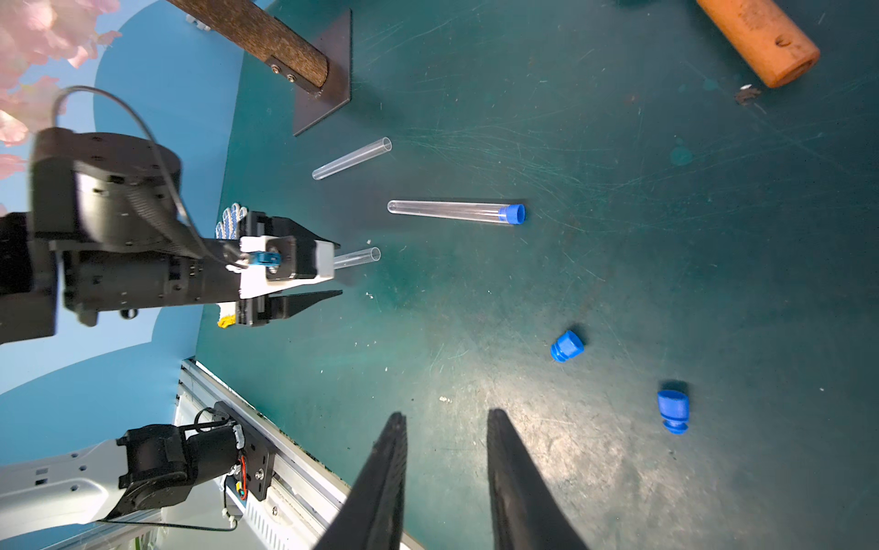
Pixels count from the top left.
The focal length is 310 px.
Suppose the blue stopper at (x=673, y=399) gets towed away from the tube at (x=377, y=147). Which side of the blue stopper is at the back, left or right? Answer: left
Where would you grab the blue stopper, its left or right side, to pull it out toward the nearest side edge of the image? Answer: right
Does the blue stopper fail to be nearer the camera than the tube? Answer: no
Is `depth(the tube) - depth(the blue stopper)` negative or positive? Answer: positive
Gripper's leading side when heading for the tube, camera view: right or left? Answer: left
